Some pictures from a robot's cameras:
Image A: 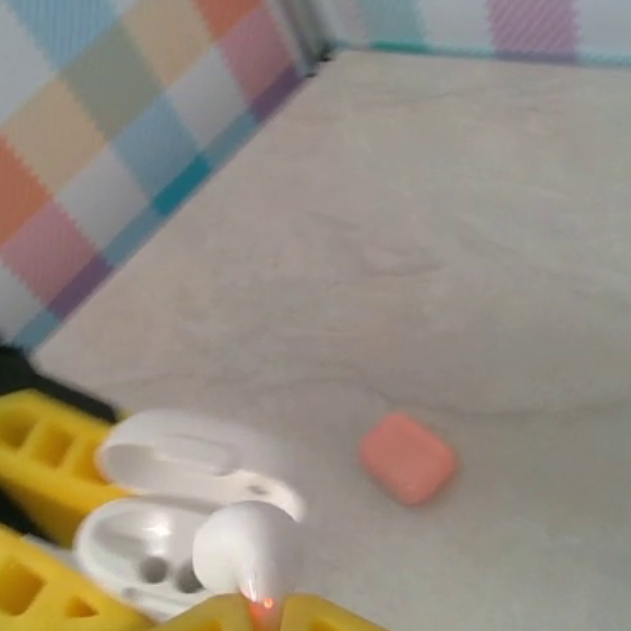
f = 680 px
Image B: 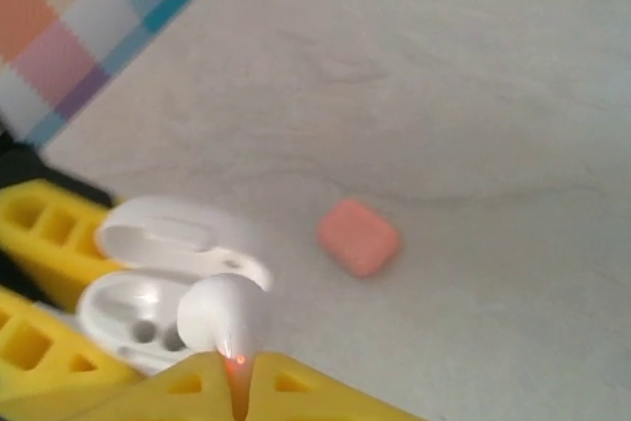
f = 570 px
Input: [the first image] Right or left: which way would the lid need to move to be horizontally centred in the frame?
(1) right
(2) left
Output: 1
